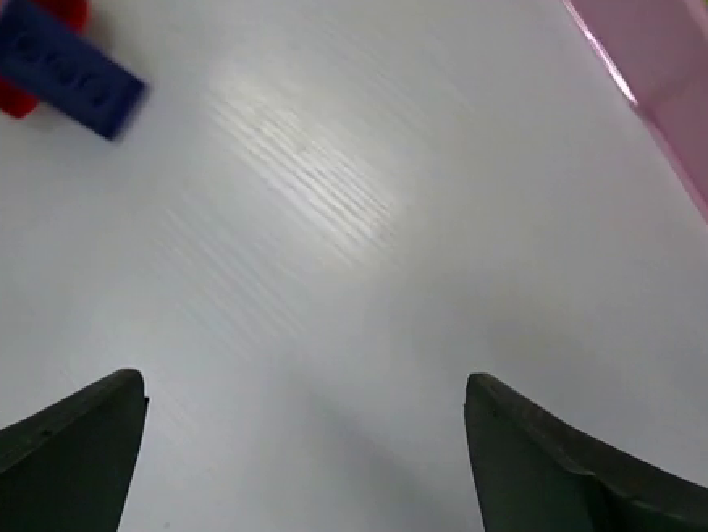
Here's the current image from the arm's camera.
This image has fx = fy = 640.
> am i right that the surface at [692, 59] is further from camera than the surface at [327, 308]
no
> the camera and the surface at [450, 366] more than 63 cm apart?
no
> Please compute the straight-line distance between the surface at [543, 316] and the surface at [450, 366].
Somewhere around 4.5 cm.
> The surface at [296, 325] to the surface at [692, 59], how far?
18.0 cm
> Tell me how far into the scene the surface at [681, 120] sits, measured from the camera.
Looks like 24.7 cm.
> Where along the depth axis is the surface at [296, 325], counting from the camera?
Looks like 28.4 cm.
